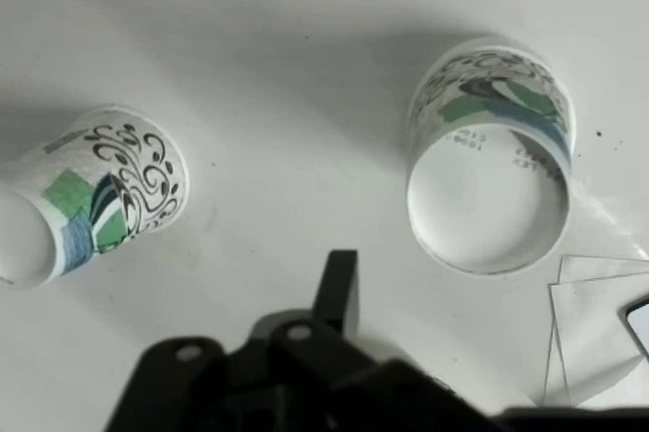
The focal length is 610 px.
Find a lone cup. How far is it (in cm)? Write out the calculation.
Pixel: (118, 181)
Edge pixels: (38, 147), (99, 255)
Apparent span = √((99 − 38)² + (255 − 147)²) = 124 px
Real span ≈ 6.7 cm
Distance from the camera = focal length × real span ÷ apparent span = 610 × 6.7 ÷ 124 = 33.0 cm
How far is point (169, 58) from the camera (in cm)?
38.1
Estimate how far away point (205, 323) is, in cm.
45.2
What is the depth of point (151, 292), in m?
0.448
